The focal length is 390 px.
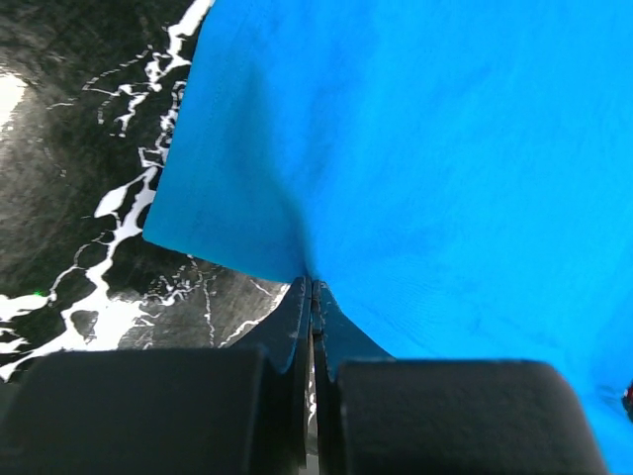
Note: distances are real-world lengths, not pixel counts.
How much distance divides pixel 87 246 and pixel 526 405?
168 mm

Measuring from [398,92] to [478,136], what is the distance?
72mm

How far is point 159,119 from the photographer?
158 mm

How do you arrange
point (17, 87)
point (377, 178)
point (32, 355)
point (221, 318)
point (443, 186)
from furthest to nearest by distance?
point (443, 186)
point (377, 178)
point (221, 318)
point (32, 355)
point (17, 87)

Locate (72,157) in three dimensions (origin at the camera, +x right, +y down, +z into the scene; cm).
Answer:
(-9.4, -3.2, 14.7)

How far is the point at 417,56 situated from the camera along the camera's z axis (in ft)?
0.691

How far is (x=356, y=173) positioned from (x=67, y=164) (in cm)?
13.3

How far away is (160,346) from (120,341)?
0.018 metres

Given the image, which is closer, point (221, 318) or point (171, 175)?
point (171, 175)

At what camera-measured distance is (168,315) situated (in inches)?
7.08

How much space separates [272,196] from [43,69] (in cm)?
10.2

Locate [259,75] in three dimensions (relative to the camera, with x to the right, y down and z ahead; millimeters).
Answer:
(-26, -75, 174)

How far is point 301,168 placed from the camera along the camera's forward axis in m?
0.195

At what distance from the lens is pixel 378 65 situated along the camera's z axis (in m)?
0.200

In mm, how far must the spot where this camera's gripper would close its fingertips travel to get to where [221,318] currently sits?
67

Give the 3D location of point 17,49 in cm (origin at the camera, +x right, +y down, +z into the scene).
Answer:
(-10.4, -6.6, 13.2)

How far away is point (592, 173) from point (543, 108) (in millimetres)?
91

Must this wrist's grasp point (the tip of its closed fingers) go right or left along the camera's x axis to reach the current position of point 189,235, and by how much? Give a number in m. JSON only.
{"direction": "left", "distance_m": 0.058}

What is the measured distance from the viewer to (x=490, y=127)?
251mm

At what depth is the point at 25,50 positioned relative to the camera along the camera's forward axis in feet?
0.436

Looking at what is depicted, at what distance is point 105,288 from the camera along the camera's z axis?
0.164 metres

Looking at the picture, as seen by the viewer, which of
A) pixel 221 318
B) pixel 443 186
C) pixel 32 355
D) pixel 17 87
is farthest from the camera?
pixel 443 186

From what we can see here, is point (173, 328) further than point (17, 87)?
Yes

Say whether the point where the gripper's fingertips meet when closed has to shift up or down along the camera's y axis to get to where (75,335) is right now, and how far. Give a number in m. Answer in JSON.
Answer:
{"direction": "down", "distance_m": 0.021}

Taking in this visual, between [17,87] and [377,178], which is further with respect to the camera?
[377,178]

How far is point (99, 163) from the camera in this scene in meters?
0.152

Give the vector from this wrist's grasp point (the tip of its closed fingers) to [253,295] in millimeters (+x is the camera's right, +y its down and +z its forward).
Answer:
(-31, 9, 50)
